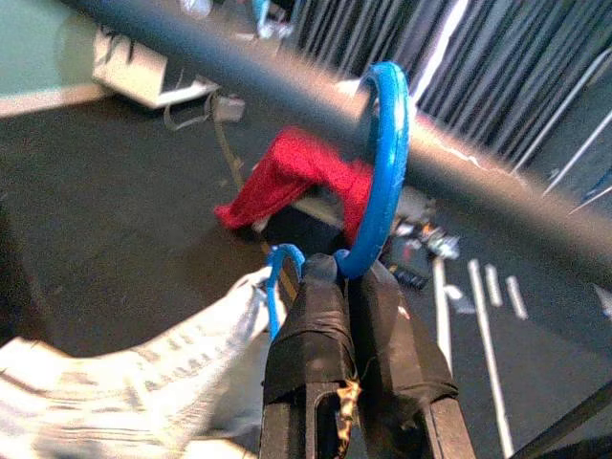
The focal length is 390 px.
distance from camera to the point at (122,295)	103.8 cm
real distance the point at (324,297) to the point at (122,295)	109.9 cm
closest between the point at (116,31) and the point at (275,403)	the point at (275,403)
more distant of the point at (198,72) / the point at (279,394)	the point at (198,72)
